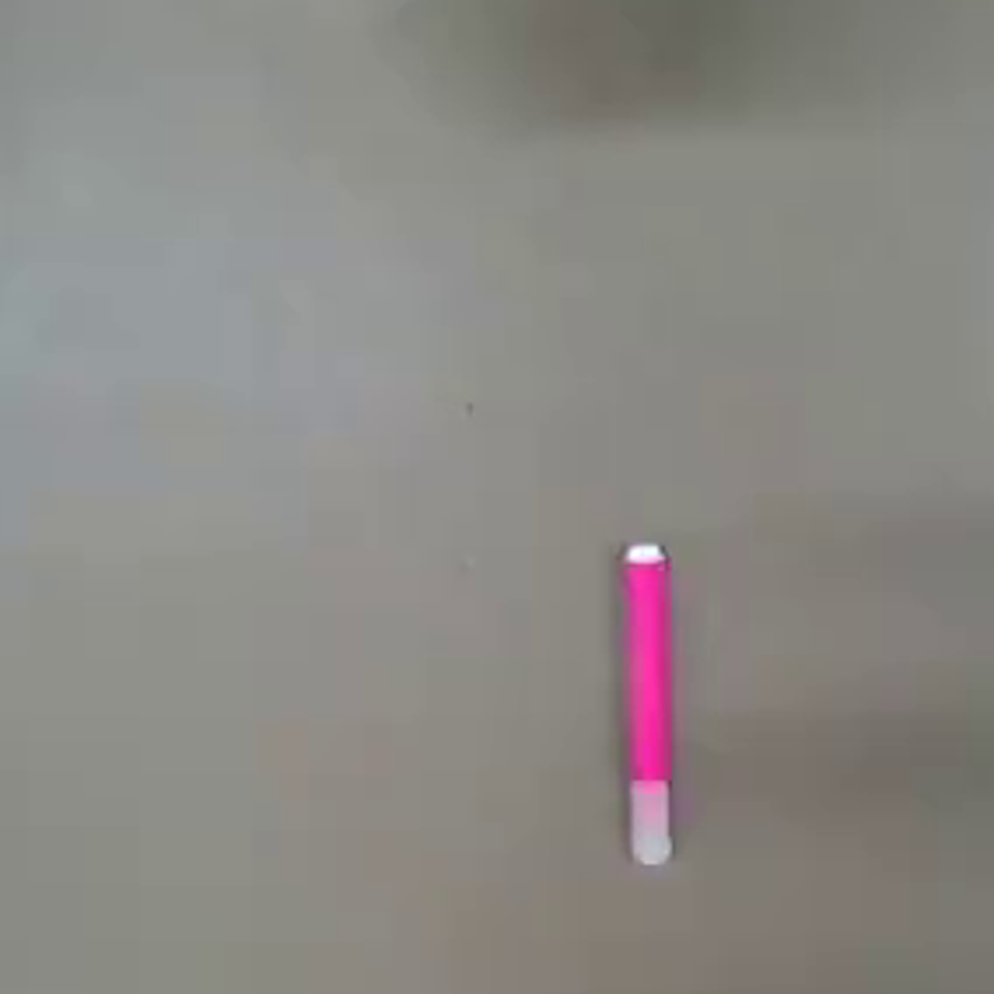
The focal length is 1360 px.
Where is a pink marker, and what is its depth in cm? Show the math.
Position in the image: (645, 561)
Endpoints: (646, 544), (653, 865)
Span in the image = √((653 - 646)² + (865 - 544)²) = 321 px
Actual span ≈ 13.5 cm
Distance = focal length × actual span / span in the image = 1360 × 13.5 / 321 = 57.2 cm
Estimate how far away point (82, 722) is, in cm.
56.6
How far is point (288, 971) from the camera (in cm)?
58.6
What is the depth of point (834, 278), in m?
0.537
